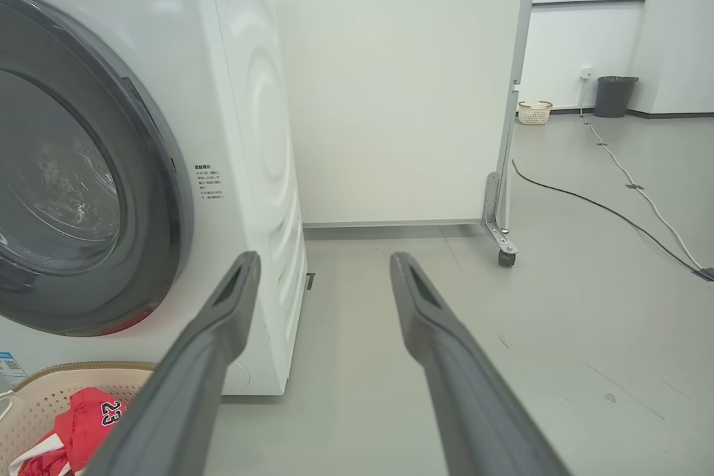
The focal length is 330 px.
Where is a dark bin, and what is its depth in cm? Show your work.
Position in the image: (614, 96)
Edges: (596, 94), (629, 98)
Apparent size = √((629 − 596)² + (98 − 94)²) = 33 px
True size ≈ 24.4 cm
Depth = focal length × true size ÷ apparent size = 330 × 24.4 ÷ 33 = 244.0 cm
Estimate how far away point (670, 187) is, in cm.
132.3
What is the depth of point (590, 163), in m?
1.670
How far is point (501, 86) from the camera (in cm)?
84.6
